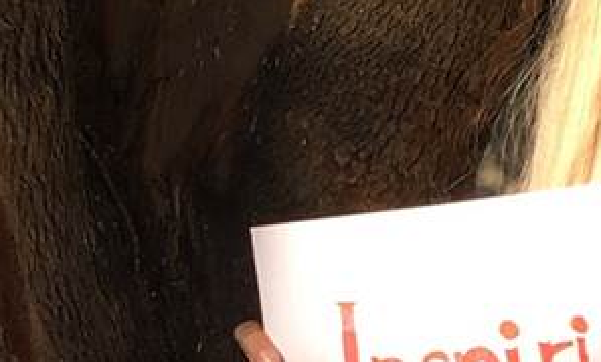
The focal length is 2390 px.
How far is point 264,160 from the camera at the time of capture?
3.59 meters

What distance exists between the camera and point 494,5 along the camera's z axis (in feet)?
11.4

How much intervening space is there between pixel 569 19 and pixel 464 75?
3.72 ft

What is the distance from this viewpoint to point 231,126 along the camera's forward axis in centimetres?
362

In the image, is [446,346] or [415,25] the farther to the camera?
[415,25]

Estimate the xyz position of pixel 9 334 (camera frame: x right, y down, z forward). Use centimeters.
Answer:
(-38, 20, 319)

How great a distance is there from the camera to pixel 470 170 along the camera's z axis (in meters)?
3.62

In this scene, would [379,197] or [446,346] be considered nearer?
[446,346]

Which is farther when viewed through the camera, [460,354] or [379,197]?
[379,197]

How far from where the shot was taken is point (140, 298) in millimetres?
3496

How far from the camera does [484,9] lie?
348 cm

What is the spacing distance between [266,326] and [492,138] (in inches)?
52.8

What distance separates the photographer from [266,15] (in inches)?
142

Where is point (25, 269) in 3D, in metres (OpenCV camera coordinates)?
(-0.37, 0.12, 3.21)

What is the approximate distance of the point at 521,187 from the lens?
100 inches

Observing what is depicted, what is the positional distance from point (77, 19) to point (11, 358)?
0.61 meters

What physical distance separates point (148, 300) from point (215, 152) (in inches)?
10.3

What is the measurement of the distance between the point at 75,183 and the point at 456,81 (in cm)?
60

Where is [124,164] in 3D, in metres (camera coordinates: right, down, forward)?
(-0.26, -0.02, 3.61)

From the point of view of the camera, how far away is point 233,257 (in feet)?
12.0

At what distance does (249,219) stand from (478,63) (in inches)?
16.7
